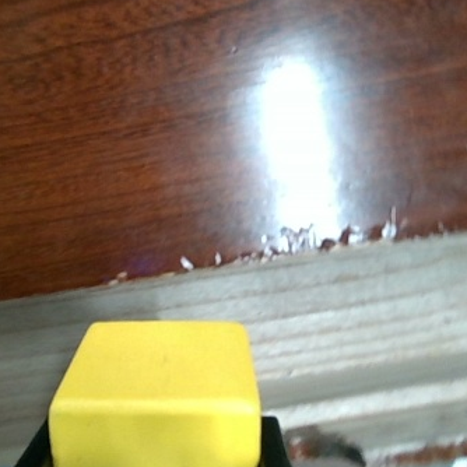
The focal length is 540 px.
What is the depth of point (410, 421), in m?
0.220
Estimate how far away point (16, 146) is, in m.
0.171
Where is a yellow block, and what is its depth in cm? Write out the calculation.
Position in the image: (157, 403)
Edge pixels: (52, 446), (259, 446)
Span in pixels = 259 - 52 = 207 px
Physical span ≈ 5.0 cm
Distance from the camera = focal length * physical span / span in pixels = 540 * 5.0 / 207 = 13.0 cm
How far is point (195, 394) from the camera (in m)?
0.134
